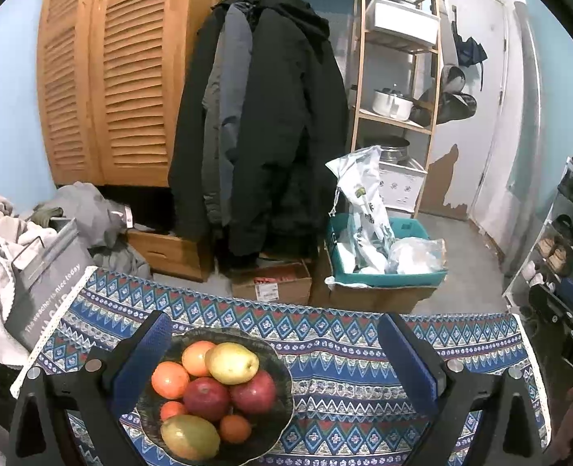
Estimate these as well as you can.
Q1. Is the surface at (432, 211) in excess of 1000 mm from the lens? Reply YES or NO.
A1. YES

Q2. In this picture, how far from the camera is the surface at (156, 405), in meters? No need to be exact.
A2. About 0.29 m

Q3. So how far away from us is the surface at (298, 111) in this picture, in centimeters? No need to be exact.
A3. About 56 cm

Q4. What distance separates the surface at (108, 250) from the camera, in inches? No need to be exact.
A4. About 30 in

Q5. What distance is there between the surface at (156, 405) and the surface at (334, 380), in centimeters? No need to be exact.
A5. About 30 cm

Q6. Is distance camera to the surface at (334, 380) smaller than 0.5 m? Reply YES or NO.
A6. YES

